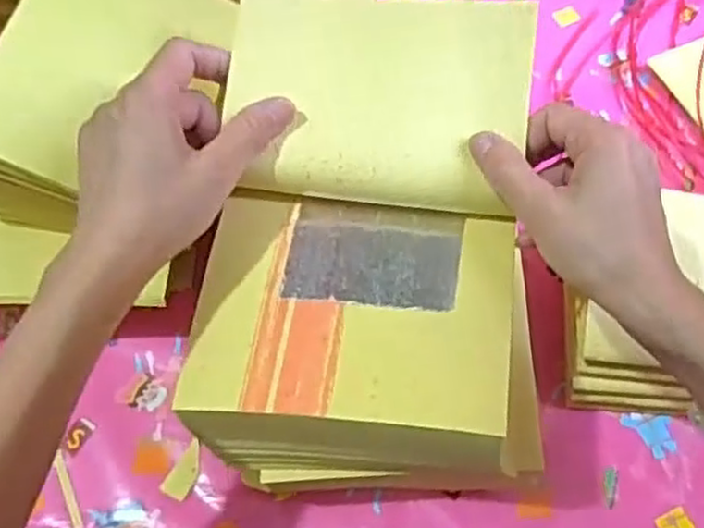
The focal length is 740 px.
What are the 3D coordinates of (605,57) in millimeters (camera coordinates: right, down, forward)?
(218, -177, 618)

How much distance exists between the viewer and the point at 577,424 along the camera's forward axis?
485 millimetres

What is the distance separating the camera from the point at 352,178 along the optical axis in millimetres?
396

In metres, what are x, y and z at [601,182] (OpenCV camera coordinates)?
(0.116, -0.038, 0.331)

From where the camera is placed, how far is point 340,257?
1.298ft

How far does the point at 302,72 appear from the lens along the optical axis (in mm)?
408

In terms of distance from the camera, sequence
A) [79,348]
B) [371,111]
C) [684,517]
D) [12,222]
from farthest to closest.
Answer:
[12,222], [684,517], [371,111], [79,348]

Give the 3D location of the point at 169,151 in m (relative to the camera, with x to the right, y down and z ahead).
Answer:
(-0.083, -0.052, 0.359)

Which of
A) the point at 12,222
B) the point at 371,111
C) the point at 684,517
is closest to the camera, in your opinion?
the point at 371,111

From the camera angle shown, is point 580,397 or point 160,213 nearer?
point 160,213

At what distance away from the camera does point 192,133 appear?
403 mm

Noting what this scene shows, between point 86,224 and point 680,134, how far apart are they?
1.484 ft

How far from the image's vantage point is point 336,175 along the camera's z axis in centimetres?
39.7

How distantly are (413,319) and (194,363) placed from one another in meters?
0.11

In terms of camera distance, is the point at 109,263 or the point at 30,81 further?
the point at 30,81

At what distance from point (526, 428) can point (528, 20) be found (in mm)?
229

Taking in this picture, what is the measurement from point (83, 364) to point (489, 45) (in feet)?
0.84

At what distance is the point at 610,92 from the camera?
600 mm

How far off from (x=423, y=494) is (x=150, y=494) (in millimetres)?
175

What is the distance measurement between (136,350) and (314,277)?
7.70 inches

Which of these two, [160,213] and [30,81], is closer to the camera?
[160,213]

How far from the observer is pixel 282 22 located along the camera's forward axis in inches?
16.22

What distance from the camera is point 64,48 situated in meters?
0.44
